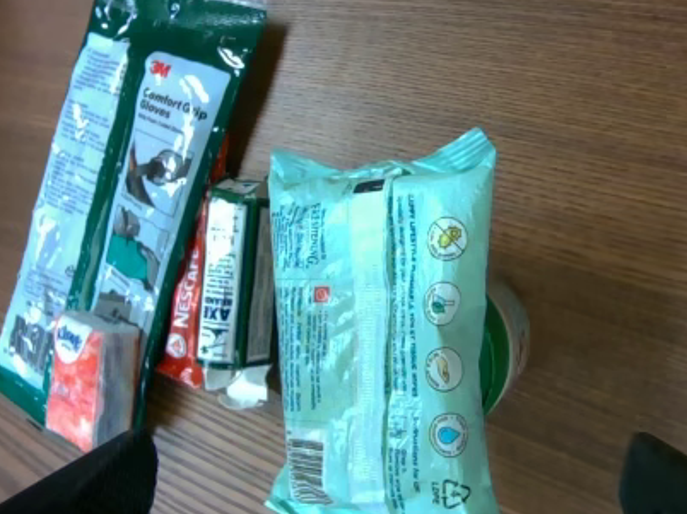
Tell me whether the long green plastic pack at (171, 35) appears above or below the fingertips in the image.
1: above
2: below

1: above

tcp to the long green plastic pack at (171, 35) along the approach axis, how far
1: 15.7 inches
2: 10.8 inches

2: 10.8 inches

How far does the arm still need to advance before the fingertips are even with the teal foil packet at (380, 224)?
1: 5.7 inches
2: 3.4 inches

2: 3.4 inches

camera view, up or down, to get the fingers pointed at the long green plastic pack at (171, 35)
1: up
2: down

1: up

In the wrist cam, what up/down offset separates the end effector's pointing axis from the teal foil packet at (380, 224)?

up 0.4 inches

